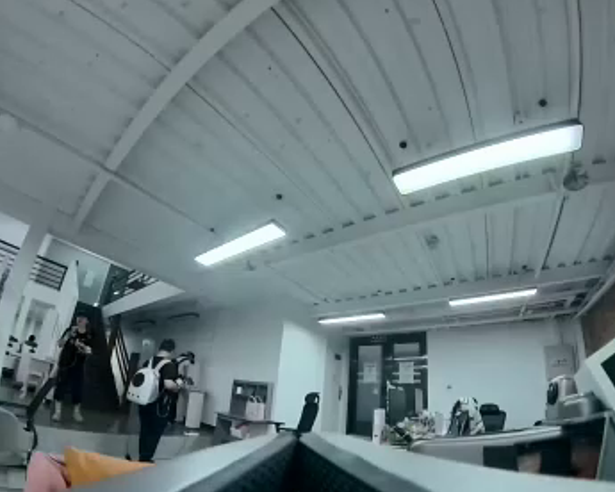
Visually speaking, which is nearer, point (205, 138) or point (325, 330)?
point (205, 138)

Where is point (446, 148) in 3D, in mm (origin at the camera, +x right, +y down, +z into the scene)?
(1023, -753, 1908)

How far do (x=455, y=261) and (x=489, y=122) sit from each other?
1991mm

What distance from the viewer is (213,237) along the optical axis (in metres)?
3.187

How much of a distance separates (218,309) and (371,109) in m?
4.739

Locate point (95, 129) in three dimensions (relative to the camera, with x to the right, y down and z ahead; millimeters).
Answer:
(-1649, -1013, 1792)

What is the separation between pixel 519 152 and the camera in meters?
1.364

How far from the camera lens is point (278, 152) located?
209.2 centimetres

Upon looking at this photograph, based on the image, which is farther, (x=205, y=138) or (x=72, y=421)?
(x=72, y=421)

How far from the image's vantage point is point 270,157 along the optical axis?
2137 millimetres

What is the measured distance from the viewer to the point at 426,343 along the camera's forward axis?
5029mm

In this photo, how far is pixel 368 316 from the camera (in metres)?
4.155

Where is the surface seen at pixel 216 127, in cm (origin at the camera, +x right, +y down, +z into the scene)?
(-64.5, -88.3, 189.7)

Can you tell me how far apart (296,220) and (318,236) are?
32.8 cm

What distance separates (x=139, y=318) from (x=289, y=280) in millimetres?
4527

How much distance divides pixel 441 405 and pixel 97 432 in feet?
18.869

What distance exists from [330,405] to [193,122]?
5112mm

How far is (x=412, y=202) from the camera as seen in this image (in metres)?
2.446

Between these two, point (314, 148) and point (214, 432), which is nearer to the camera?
point (314, 148)

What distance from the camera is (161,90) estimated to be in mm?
1434

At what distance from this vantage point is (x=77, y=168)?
2115 millimetres

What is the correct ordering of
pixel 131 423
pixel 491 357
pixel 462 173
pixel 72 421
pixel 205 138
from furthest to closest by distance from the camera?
pixel 491 357, pixel 131 423, pixel 72 421, pixel 205 138, pixel 462 173

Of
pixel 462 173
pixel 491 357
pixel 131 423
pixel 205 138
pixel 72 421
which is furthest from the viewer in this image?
pixel 491 357
